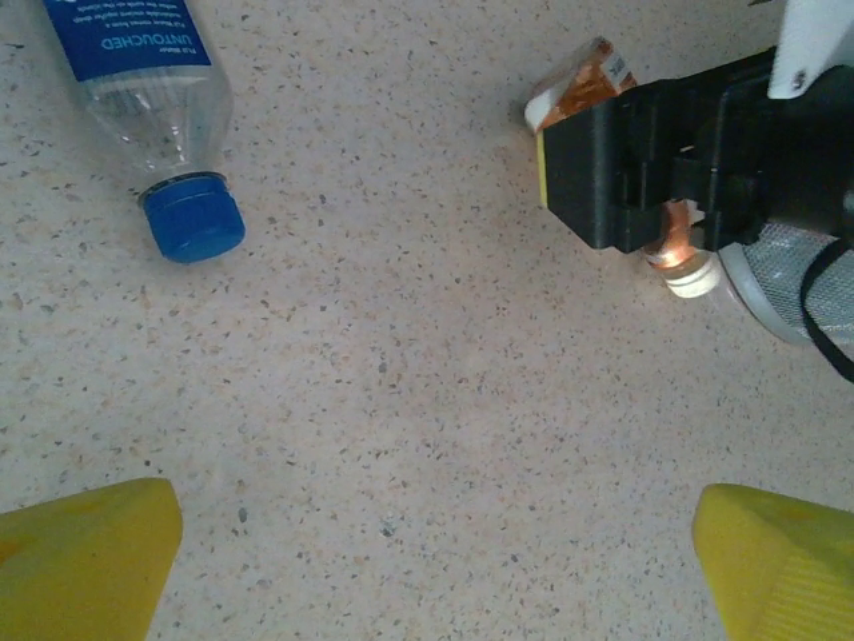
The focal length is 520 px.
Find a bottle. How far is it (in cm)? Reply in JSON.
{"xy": [150, 90], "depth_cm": 16.5}
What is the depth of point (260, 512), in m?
0.21
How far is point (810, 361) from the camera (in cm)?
42.0
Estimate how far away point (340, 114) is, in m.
0.26
